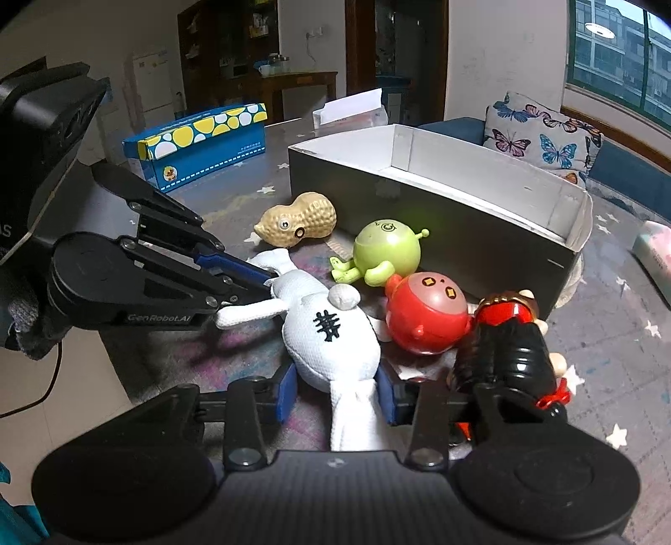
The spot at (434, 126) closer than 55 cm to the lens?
No
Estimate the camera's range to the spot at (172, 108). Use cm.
339.9 cm
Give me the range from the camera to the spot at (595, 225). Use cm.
33.7 cm
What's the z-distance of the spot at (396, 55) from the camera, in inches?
123.0 in
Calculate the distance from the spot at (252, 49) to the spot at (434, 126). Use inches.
108.1 in
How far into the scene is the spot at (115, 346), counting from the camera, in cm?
19.7 cm
